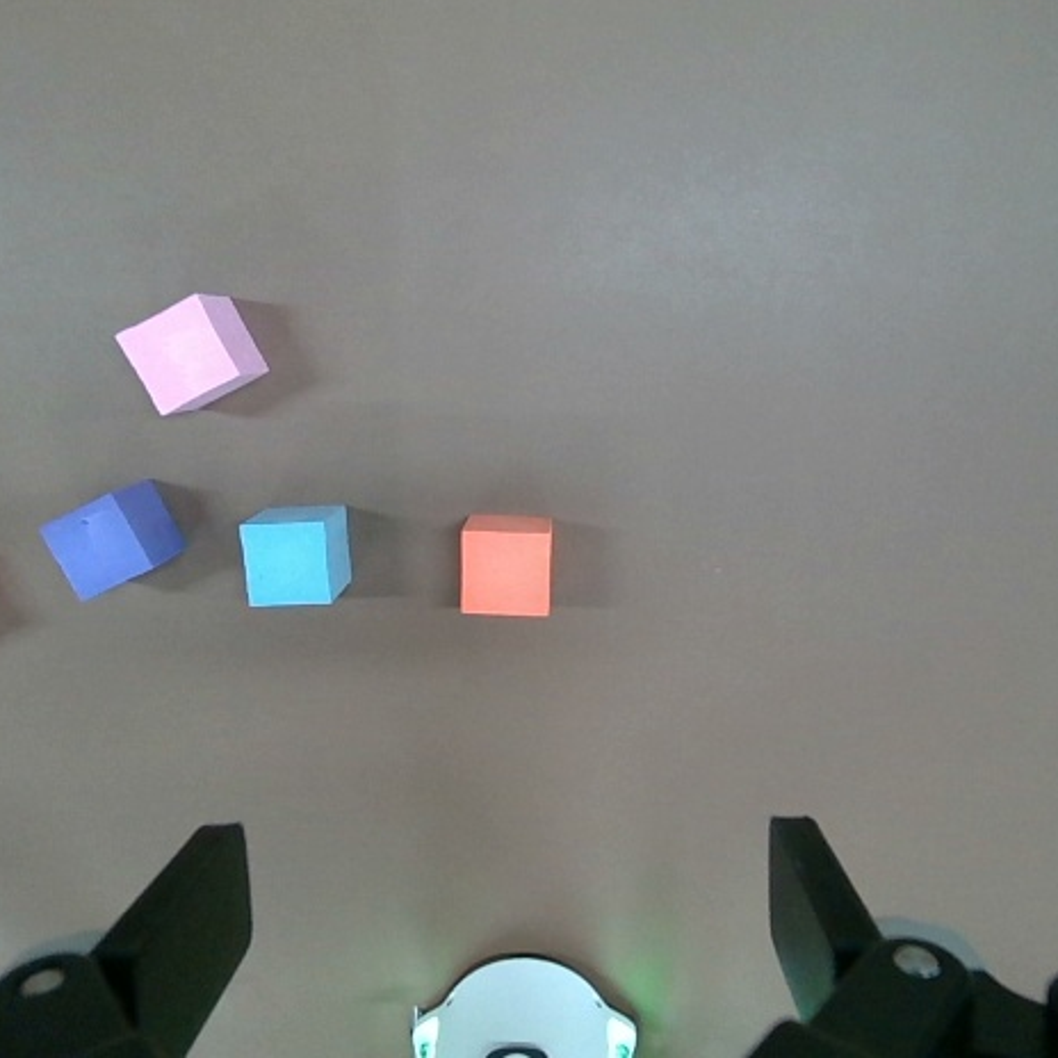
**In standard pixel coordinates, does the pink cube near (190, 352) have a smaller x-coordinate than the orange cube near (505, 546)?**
yes

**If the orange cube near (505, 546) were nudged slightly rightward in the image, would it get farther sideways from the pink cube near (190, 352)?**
yes

